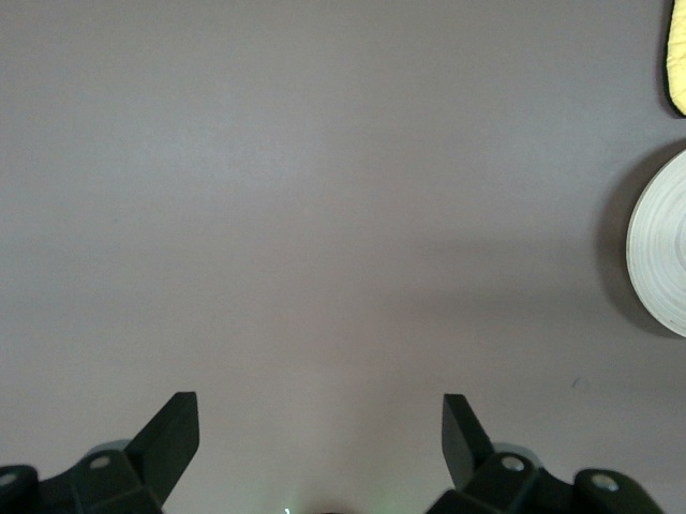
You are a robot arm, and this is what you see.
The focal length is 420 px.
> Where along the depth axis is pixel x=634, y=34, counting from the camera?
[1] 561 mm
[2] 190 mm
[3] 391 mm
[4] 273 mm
1
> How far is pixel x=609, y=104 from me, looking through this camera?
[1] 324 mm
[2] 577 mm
2
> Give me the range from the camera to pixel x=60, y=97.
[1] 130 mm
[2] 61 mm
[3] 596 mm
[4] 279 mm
3
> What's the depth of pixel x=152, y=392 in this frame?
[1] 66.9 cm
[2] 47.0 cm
1
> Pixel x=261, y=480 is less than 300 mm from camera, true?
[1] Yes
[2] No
2
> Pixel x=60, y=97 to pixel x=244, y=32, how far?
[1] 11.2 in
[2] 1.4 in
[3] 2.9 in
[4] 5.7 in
1
